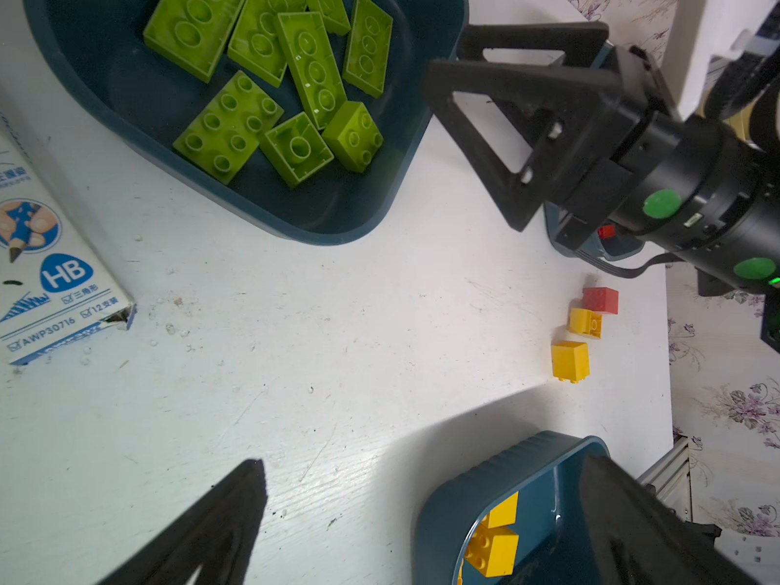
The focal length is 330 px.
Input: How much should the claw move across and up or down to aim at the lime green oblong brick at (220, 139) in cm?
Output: Left: 12.1 centimeters, then up: 7.4 centimeters
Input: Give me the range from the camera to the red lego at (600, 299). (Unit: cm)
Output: 44.8 centimeters
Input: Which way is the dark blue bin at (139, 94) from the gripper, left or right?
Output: Left
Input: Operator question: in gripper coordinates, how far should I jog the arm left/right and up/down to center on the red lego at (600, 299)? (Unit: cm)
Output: Right: 24.2 centimeters, then down: 12.5 centimeters
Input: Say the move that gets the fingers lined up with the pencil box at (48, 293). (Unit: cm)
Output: Left: 17.4 centimeters, then up: 1.7 centimeters
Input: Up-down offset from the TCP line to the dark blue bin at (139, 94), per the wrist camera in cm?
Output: Up: 9.6 centimeters
